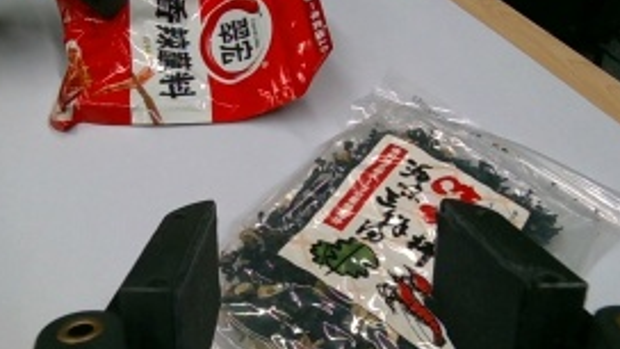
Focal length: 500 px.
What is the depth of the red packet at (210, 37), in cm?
36.9
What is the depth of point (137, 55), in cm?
38.8
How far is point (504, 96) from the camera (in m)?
0.392
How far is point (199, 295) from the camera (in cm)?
8.3
